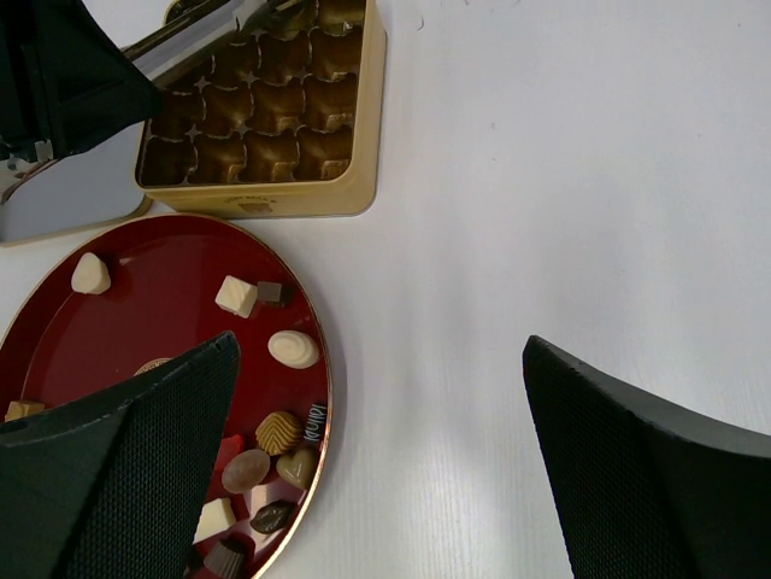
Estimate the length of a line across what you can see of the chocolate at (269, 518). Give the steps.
True size ≈ 3.1 cm
Endpoints: (253, 528), (294, 505)
Apparent size = √((294 - 253)² + (528 - 505)²) = 47 px
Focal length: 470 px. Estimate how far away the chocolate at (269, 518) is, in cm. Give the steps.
Distance = focal length · true size / apparent size = 470 · 3.1 / 47 = 31.0 cm
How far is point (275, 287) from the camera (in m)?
0.347
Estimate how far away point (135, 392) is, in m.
0.095
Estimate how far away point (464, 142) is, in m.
0.368
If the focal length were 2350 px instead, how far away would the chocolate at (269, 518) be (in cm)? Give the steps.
Distance = focal length · true size / apparent size = 2350 · 3.1 / 47 = 155.0 cm
